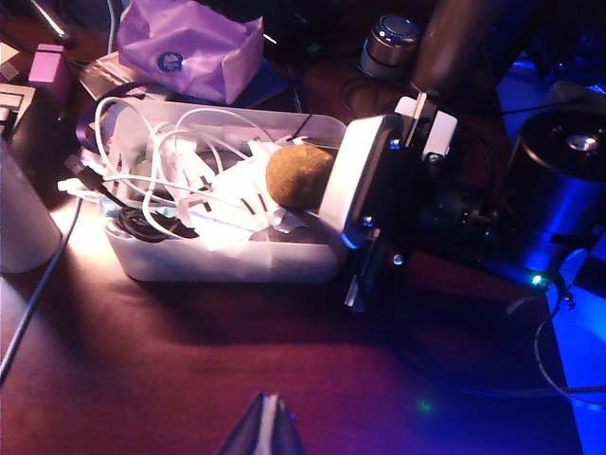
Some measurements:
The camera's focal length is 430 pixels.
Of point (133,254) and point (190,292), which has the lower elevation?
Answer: point (190,292)
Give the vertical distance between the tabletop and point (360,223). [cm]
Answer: 20.1cm
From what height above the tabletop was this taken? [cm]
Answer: 40.2cm
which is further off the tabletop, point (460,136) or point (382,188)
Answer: point (382,188)
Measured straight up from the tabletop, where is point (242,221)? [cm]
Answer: 7.5cm
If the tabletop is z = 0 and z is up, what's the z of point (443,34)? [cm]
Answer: 9.6cm
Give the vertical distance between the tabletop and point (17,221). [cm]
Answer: 6.9cm
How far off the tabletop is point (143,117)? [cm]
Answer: 7.7cm
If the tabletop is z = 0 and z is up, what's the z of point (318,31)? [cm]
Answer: 1.6cm
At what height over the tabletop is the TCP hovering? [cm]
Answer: 30.1cm
